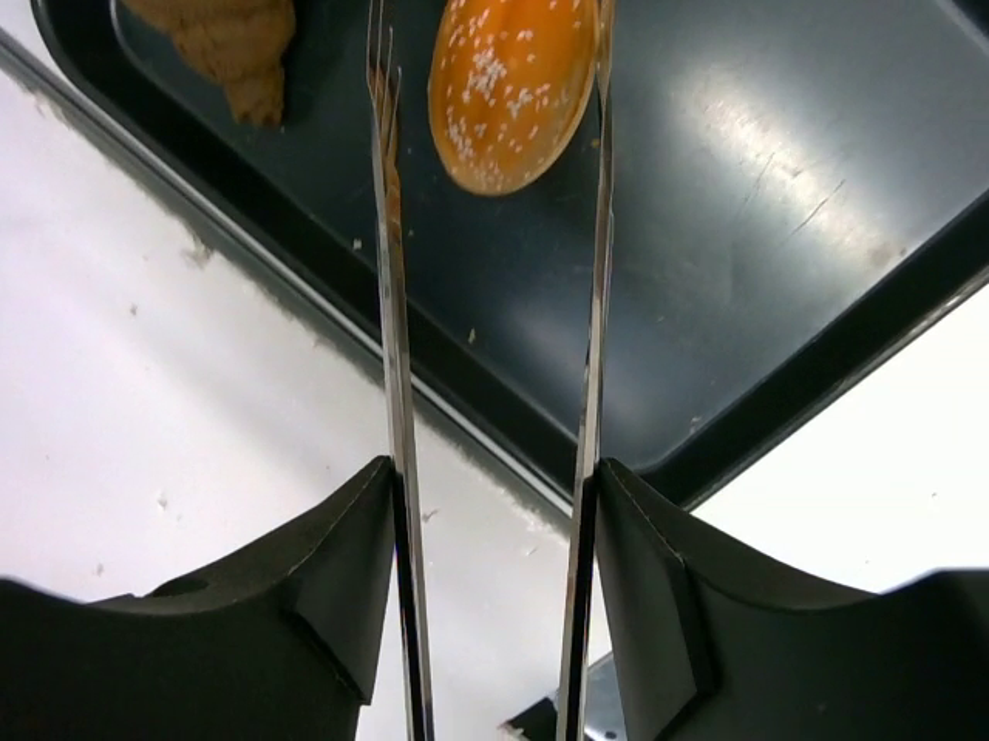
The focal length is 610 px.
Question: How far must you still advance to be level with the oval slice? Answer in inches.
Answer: 4.5 inches

